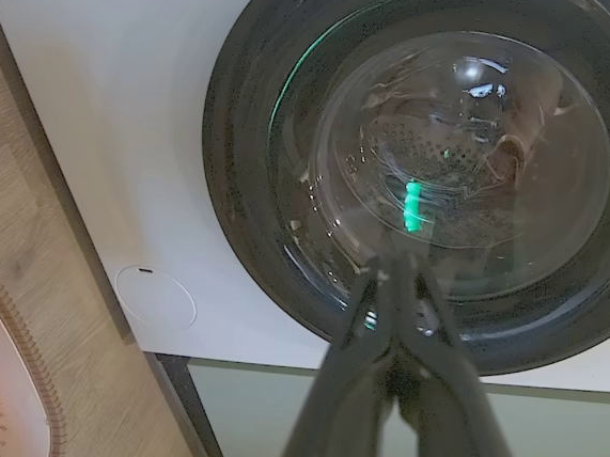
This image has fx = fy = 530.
Relative to the camera, is the spot at pixel (134, 24) farther off than the spot at pixel (309, 346)? (Y/N)
N
Depth estimate for the spot at pixel (229, 158), please. [m]
around 0.524 meters
Estimate depth: the spot at pixel (527, 68). [m]
around 0.423 meters
Calculate the distance from the spot at pixel (309, 346) to the spot at pixel (217, 358). [m]
around 0.148 meters
What's the straight distance from the spot at pixel (229, 158) over to the spot at pixel (134, 24), in m?
around 0.150 meters
What's the depth to the spot at pixel (89, 412), in m?
around 0.776 meters
